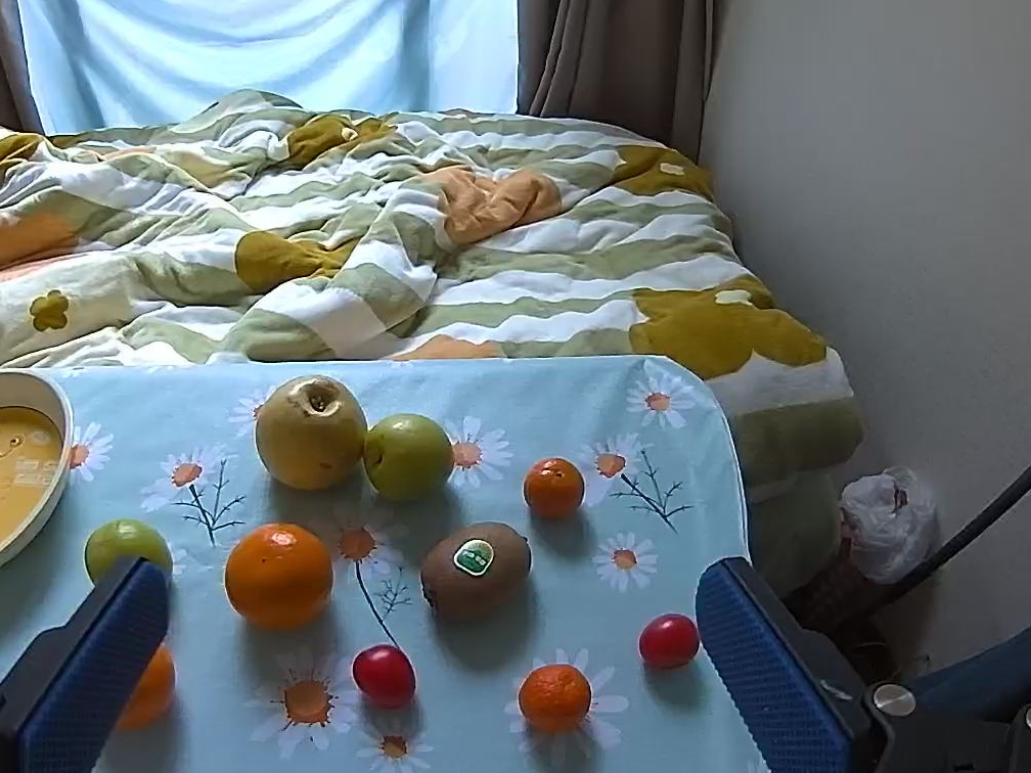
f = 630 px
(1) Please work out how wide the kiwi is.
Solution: roughly 6 cm
